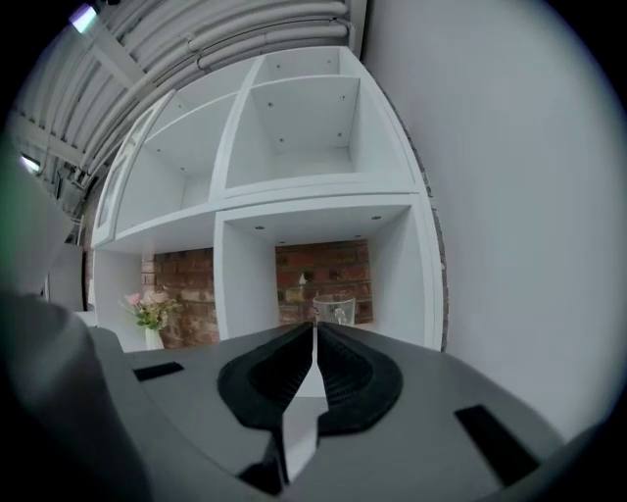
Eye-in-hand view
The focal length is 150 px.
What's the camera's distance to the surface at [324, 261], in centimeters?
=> 47.6 cm
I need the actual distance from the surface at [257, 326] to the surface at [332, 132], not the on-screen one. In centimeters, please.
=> 55.4 cm
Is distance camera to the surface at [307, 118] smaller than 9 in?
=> nope
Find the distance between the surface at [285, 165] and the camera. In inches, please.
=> 17.9 in
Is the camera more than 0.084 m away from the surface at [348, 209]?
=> yep
